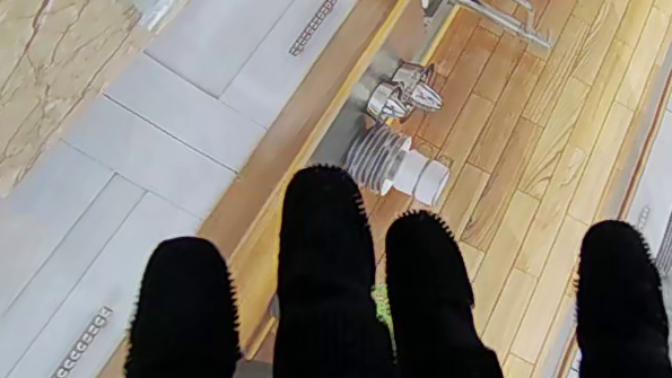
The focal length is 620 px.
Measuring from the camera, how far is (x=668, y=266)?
58.9cm

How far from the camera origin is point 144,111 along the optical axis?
56.4cm

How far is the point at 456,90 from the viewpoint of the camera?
623mm

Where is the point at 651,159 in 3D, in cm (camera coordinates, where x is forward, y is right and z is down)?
(63.5, 34.9, -3.4)

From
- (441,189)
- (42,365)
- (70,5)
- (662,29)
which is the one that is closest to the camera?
(70,5)

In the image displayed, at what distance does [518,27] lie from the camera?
65.6cm

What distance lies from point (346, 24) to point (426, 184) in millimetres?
185

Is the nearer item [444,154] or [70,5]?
[70,5]

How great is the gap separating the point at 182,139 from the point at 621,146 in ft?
1.455

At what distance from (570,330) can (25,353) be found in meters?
0.453

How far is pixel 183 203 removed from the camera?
55.2 cm

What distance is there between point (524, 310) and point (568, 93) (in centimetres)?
24.8

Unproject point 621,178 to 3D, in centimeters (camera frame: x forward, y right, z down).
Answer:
(62.2, 30.7, -1.2)

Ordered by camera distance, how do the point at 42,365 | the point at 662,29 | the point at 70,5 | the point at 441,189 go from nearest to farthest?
the point at 70,5 < the point at 42,365 < the point at 441,189 < the point at 662,29

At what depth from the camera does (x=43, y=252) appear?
0.517 meters

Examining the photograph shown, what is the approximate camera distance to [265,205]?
563mm

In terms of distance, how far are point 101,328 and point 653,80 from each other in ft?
2.021

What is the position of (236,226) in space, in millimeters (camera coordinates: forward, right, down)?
(555, -80, 32)

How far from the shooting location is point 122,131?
21.81 inches

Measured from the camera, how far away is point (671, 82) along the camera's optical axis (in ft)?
2.223

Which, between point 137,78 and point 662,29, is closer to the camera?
point 137,78

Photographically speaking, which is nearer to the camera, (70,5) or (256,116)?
(70,5)

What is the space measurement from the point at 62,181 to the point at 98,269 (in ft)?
0.242
